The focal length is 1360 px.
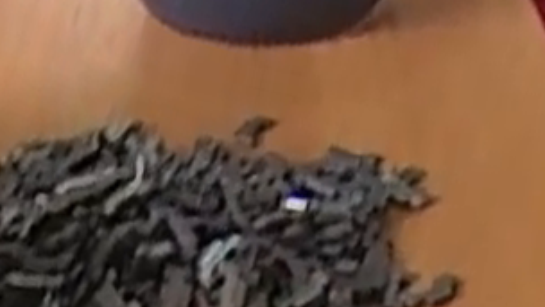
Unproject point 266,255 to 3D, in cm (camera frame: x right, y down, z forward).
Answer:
(-0.2, 3.6, 47.6)

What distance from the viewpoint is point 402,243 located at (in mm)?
523

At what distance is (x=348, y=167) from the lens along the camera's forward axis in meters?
0.560

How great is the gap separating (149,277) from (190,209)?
4.1 cm

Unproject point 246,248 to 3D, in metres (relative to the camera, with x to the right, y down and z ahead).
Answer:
(-0.009, 0.033, 0.472)

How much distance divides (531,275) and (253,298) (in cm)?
11.4

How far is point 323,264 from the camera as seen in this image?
1.629ft

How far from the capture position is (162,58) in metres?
0.667

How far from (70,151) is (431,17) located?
0.802ft

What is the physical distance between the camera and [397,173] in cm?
55.3

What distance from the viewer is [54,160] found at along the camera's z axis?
0.561 metres

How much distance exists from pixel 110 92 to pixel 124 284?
23.8cm

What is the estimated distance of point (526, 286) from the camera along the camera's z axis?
0.502 m

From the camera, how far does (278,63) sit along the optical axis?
26.66 inches

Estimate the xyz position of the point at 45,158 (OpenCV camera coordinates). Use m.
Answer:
(-0.095, 0.002, 0.565)

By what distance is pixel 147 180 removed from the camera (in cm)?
49.7

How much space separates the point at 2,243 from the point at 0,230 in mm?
15
